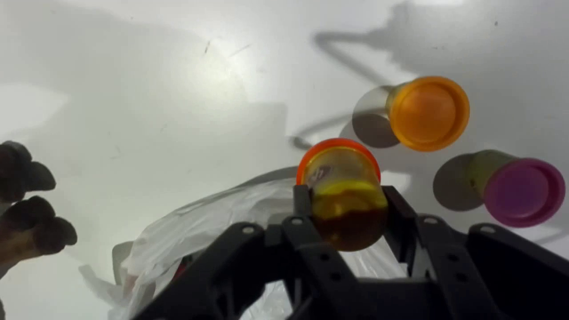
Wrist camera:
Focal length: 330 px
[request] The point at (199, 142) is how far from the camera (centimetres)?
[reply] approximately 30.1 centimetres
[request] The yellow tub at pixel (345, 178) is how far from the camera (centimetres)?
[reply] approximately 15.5 centimetres
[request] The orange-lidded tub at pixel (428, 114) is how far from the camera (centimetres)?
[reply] approximately 22.6 centimetres
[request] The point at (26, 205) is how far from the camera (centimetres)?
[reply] approximately 31.7 centimetres
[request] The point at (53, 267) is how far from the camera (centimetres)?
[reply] approximately 36.1 centimetres
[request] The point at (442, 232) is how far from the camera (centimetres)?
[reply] approximately 11.9 centimetres
